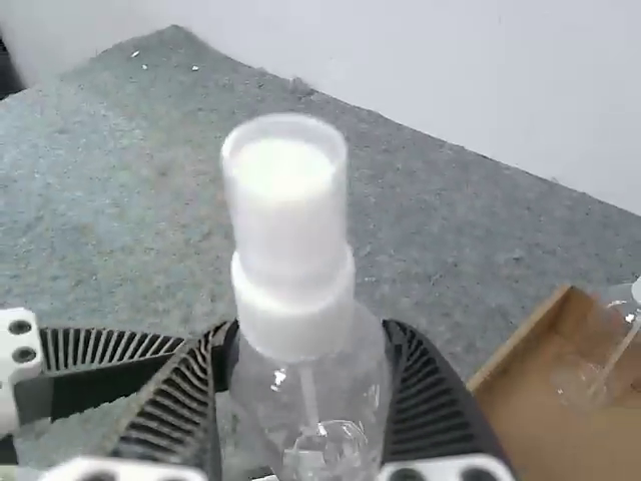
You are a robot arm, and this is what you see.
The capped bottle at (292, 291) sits 9 cm from the camera.
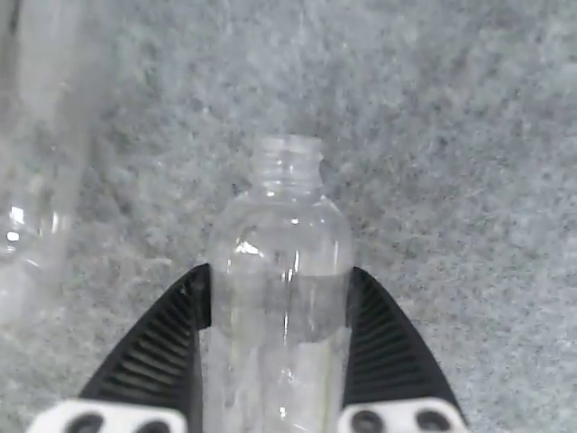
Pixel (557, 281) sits 17 cm from the camera.
